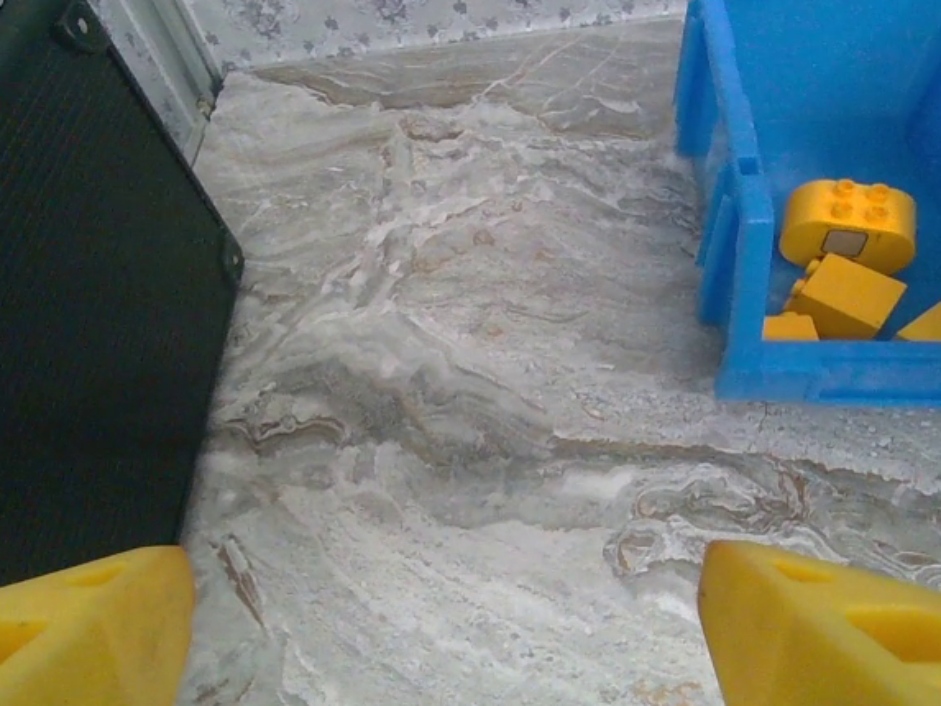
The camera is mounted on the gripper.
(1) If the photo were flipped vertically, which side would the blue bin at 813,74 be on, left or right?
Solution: right
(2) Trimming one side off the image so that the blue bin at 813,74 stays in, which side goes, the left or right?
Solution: left
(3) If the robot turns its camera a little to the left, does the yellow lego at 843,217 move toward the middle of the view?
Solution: no
